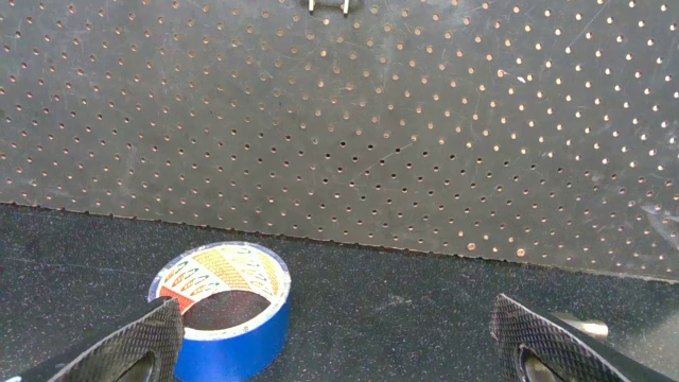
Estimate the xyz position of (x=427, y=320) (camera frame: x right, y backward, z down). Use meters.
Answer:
(0.074, -0.286, 0.104)

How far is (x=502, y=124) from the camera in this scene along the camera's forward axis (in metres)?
0.314

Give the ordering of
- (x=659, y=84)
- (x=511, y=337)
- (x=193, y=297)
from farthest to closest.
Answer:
(x=659, y=84) > (x=193, y=297) > (x=511, y=337)

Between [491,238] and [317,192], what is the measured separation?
18.2cm

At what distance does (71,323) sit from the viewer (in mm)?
253

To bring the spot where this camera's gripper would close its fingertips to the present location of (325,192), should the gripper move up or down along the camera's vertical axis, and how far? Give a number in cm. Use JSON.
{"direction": "up", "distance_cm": 3.2}

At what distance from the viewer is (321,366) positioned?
24.2cm

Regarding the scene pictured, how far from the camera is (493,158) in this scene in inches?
12.77

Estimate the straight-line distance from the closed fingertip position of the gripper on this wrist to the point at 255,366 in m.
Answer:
0.165

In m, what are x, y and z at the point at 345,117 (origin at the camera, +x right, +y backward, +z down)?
(0.007, -0.317, -0.070)

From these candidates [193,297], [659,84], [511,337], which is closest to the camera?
[511,337]

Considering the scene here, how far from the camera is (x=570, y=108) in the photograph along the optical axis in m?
0.307

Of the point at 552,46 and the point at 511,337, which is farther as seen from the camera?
the point at 552,46

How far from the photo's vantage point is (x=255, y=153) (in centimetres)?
33.4

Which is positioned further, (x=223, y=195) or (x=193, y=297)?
(x=223, y=195)

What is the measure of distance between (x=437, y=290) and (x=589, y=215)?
171 millimetres

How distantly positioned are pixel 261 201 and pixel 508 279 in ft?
0.840

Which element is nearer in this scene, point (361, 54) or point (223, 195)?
point (361, 54)

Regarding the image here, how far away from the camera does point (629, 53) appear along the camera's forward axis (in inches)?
11.44

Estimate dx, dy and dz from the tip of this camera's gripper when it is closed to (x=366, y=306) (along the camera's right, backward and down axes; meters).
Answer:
(0.024, -0.194, 0.064)

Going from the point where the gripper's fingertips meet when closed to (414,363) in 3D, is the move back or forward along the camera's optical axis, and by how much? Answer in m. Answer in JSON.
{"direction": "forward", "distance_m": 0.152}

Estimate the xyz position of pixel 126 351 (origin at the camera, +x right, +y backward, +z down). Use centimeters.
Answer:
(-4.4, -7.2, 3.3)

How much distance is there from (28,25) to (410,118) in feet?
1.136

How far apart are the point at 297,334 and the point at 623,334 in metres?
0.273

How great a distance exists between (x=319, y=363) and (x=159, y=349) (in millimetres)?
182

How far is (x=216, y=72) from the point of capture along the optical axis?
309 millimetres

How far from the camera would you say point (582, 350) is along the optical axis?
66mm
